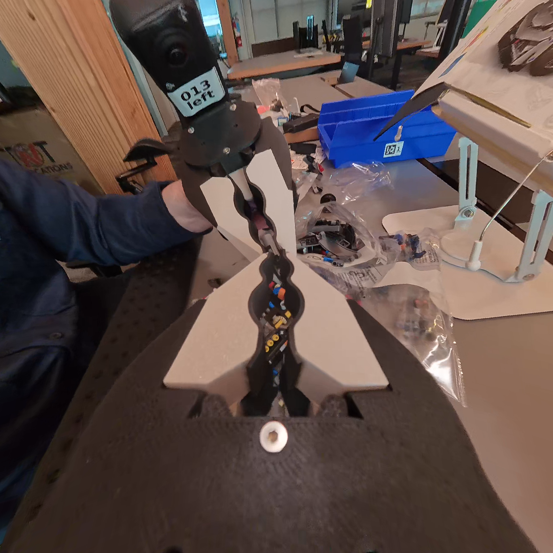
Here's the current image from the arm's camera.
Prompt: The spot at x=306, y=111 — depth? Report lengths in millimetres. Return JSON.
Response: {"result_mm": 831}

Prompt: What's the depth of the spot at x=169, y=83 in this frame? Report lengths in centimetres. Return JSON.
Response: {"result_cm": 15.7}

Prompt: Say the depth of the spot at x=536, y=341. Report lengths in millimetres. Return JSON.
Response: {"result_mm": 246}

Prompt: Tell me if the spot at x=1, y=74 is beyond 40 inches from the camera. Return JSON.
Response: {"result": true}

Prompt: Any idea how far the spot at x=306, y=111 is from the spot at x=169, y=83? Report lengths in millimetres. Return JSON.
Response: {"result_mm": 835}

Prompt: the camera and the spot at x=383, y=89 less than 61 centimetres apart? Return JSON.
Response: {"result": false}

